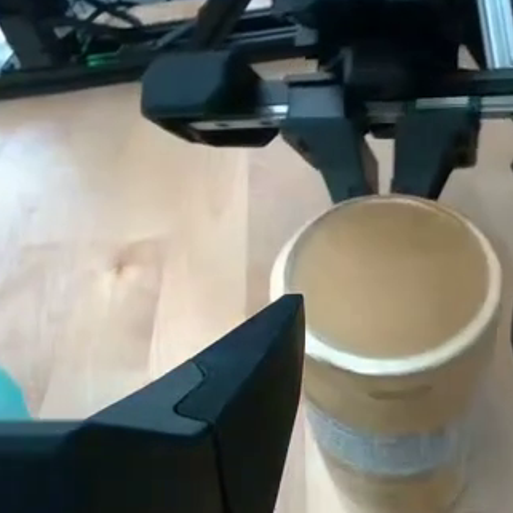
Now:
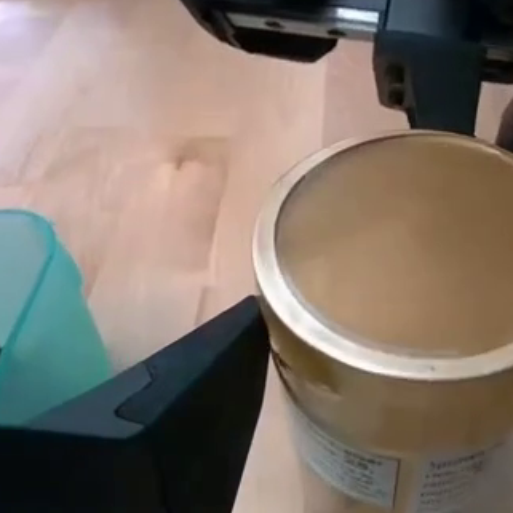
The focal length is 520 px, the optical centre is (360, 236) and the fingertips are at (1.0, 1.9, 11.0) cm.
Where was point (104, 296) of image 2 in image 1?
[55, 402]
